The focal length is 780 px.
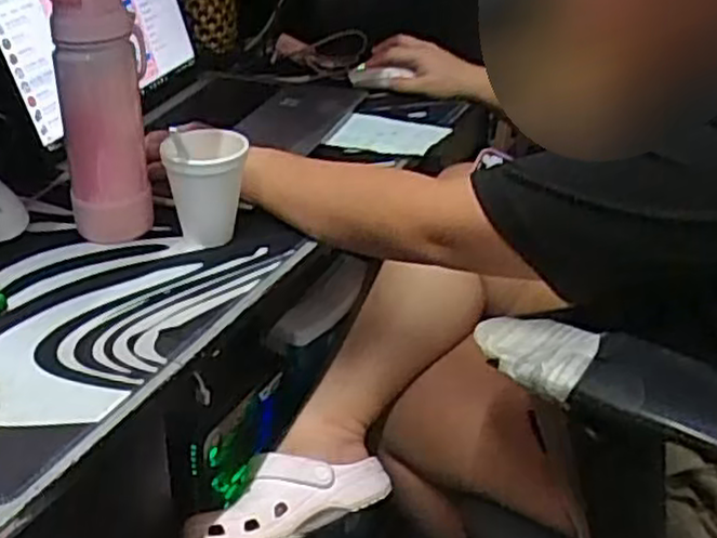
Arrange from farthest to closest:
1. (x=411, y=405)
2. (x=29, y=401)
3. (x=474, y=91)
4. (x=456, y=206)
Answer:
(x=474, y=91), (x=411, y=405), (x=456, y=206), (x=29, y=401)

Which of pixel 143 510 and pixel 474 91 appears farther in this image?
pixel 474 91

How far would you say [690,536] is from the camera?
0.760m

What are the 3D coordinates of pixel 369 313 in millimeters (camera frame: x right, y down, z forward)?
(7, 50, 891)

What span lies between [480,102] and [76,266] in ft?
1.967

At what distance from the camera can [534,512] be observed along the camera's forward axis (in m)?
0.829

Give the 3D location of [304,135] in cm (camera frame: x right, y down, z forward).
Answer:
(-6.7, -15.5, 91.9)

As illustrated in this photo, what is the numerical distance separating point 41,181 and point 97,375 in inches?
14.31

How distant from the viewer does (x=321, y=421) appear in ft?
2.798

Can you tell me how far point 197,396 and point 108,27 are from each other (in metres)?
0.354

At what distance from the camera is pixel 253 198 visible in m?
0.743

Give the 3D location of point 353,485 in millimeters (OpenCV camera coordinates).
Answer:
(-10, 222, 812)

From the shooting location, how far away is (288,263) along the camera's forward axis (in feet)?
2.270

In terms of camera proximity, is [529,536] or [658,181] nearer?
[658,181]

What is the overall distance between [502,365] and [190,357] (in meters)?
0.251

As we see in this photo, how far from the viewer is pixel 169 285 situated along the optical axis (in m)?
0.648

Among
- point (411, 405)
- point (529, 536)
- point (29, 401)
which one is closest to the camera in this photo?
point (29, 401)

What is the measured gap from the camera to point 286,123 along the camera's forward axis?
93.4cm

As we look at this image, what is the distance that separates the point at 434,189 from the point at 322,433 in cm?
31.0

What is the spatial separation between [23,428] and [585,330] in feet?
1.484

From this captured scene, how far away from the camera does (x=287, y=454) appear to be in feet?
2.633

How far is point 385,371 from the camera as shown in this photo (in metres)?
0.880

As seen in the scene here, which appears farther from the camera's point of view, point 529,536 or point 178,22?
point 178,22
